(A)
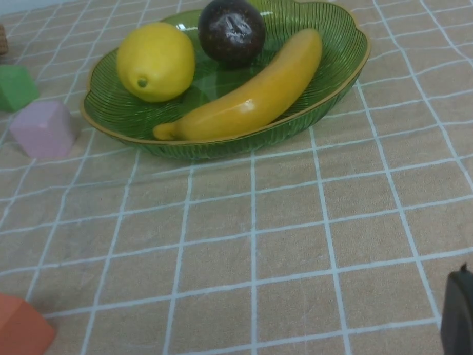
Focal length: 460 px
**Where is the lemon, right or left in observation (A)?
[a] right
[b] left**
[b]

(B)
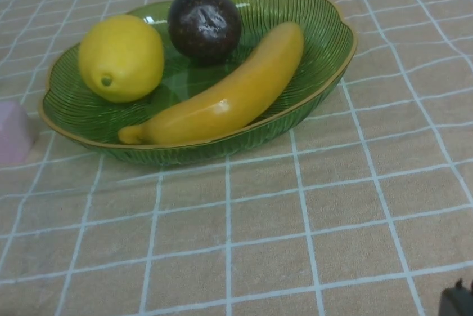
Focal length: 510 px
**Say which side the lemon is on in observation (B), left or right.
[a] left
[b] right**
[a]

